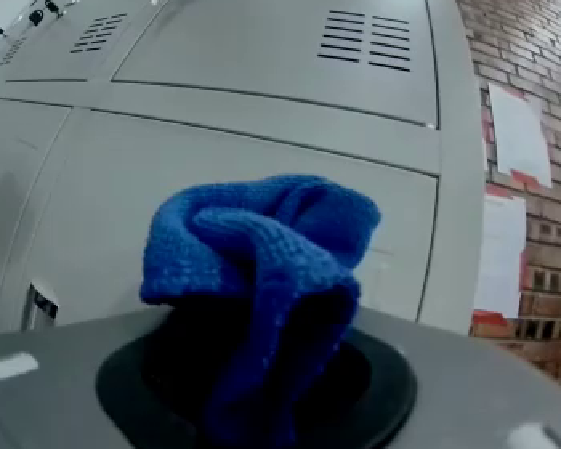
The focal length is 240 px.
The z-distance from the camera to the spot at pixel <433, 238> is 11.7 centimetres.
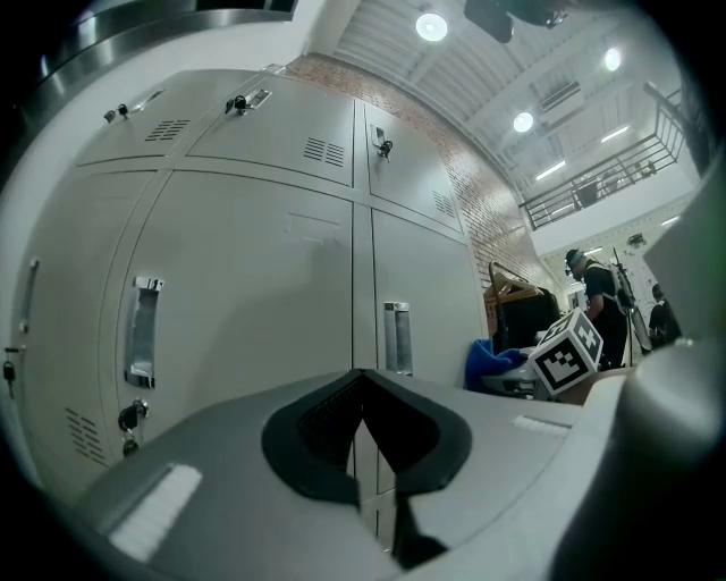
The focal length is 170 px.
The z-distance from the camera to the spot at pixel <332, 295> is 19.3 centimetres.
